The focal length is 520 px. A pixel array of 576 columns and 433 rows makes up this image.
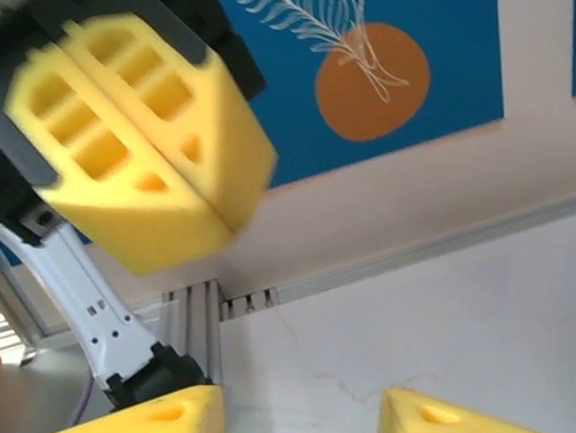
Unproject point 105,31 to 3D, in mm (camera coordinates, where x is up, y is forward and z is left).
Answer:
(45, 127, 44)

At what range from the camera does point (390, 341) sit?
63.4 centimetres

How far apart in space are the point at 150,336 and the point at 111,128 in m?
0.41

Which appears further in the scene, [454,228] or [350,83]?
[454,228]

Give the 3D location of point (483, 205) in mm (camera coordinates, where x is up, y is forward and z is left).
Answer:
(17, 853, -321)

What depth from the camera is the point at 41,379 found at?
733 millimetres

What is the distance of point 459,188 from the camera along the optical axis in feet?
2.72

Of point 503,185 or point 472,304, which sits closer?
point 472,304

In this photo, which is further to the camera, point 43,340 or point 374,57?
point 43,340

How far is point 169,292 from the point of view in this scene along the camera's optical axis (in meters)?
0.84

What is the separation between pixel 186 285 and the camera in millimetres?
839

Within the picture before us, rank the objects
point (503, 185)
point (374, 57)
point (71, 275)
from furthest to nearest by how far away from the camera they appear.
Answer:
1. point (503, 185)
2. point (374, 57)
3. point (71, 275)

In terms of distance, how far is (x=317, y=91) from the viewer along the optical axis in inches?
28.20

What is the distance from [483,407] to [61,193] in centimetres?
52.3

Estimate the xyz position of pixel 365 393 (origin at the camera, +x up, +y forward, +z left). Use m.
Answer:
(-0.197, 0.577, -0.086)

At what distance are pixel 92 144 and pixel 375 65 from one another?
647 mm

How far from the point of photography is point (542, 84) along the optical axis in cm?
76.5

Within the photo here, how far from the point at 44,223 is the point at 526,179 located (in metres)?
0.81

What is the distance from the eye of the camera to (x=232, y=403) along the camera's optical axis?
614 millimetres

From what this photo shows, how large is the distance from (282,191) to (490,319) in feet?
1.11

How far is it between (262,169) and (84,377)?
68.5 cm

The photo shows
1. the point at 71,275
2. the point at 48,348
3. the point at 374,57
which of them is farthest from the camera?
the point at 48,348

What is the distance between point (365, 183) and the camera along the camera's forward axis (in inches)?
31.35
